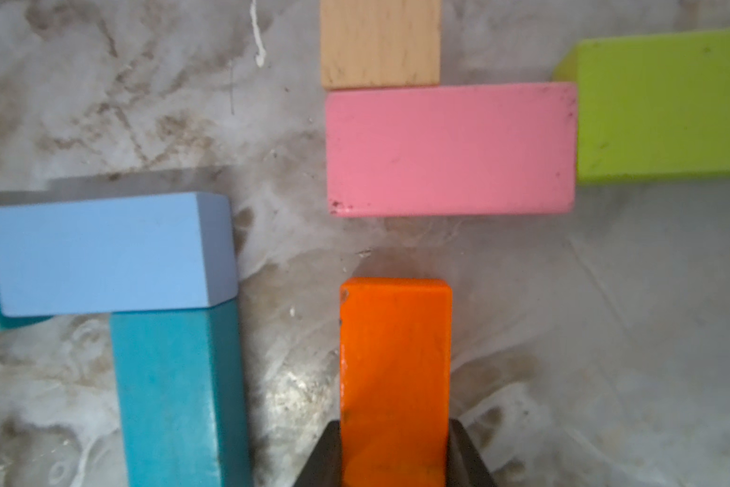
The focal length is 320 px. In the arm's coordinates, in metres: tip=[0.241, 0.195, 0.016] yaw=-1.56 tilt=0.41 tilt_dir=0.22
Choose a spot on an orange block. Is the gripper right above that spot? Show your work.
Orange block: pixel (395, 367)
Where the gripper would land: (396, 437)
Offset right in the image ≈ 0.000 m
Offset up in the image ≈ 0.025 m
Image right, in the arm's axes = (cos(yaw), sin(yaw)) = (cos(-1.56), sin(-1.56)) = (0.011, -1.000)
Image up, in the arm's axes = (-sin(yaw), cos(yaw)) = (1.000, 0.011)
Move = offset right · image right + offset up · image up = 0.000 · (0.011, -1.000) + 0.025 · (1.000, 0.011) = (0.025, 0.000) m
Goal = tip + move = (0.241, 0.195) + (0.025, 0.000) = (0.266, 0.195) m
Distance to move = √(0.025² + 0.000²) = 0.025 m
Lined up (within 0.02 m)? 0.025 ≥ 0.02, so no
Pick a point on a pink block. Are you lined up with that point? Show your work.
Pink block: pixel (450, 149)
Where the gripper would land: (396, 437)
Offset right in the image ≈ 0.014 m
Offset up in the image ≈ 0.076 m
Image right, in the arm's axes = (cos(yaw), sin(yaw)) = (cos(-1.56), sin(-1.56)) = (0.011, -1.000)
Image up, in the arm's axes = (-sin(yaw), cos(yaw)) = (1.000, 0.011)
Move = offset right · image right + offset up · image up = 0.014 · (0.011, -1.000) + 0.076 · (1.000, 0.011) = (0.076, -0.013) m
Goal = tip + move = (0.241, 0.195) + (0.076, -0.013) = (0.317, 0.182) m
Distance to move = √(0.076² + (-0.013)²) = 0.077 m
Lined up (within 0.02 m)? 0.077 ≥ 0.02, so no
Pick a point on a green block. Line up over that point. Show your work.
Green block: pixel (712, 103)
Where the gripper would land: (396, 437)
Offset right in the image ≈ 0.074 m
Offset up in the image ≈ 0.085 m
Image right, in the arm's axes = (cos(yaw), sin(yaw)) = (cos(-1.56), sin(-1.56)) = (0.011, -1.000)
Image up, in the arm's axes = (-sin(yaw), cos(yaw)) = (1.000, 0.011)
Move = offset right · image right + offset up · image up = 0.074 · (0.011, -1.000) + 0.085 · (1.000, 0.011) = (0.086, -0.073) m
Goal = tip + move = (0.241, 0.195) + (0.086, -0.073) = (0.327, 0.122) m
Distance to move = √(0.086² + (-0.073)²) = 0.113 m
Lined up before the move (within 0.02 m)? 0.113 ≥ 0.02, so no
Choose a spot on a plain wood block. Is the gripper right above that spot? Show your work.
Plain wood block: pixel (379, 29)
Where the gripper would land: (396, 437)
Offset right in the image ≈ -0.004 m
Offset up in the image ≈ 0.102 m
Image right, in the arm's axes = (cos(yaw), sin(yaw)) = (cos(-1.56), sin(-1.56)) = (0.011, -1.000)
Image up, in the arm's axes = (-sin(yaw), cos(yaw)) = (1.000, 0.011)
Move = offset right · image right + offset up · image up = -0.004 · (0.011, -1.000) + 0.102 · (1.000, 0.011) = (0.102, 0.005) m
Goal = tip + move = (0.241, 0.195) + (0.102, 0.005) = (0.343, 0.200) m
Distance to move = √(0.102² + 0.005²) = 0.102 m
Lined up (within 0.02 m)? 0.102 ≥ 0.02, so no
